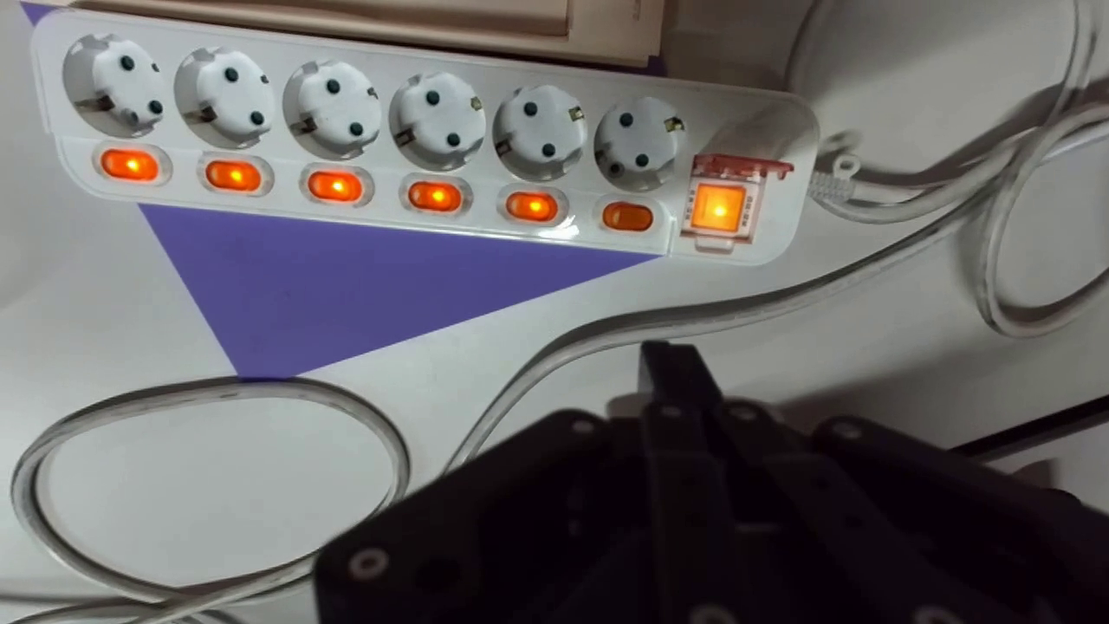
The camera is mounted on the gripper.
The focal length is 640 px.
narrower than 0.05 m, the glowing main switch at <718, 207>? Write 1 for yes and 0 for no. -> 1
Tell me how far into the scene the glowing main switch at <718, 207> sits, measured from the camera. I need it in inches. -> About 10.8 in.
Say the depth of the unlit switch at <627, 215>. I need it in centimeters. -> Estimated at 27.8 cm.
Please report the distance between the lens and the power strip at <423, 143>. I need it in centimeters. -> Maybe 27.8 cm.
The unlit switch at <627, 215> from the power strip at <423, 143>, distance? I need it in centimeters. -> approx 9.5 cm
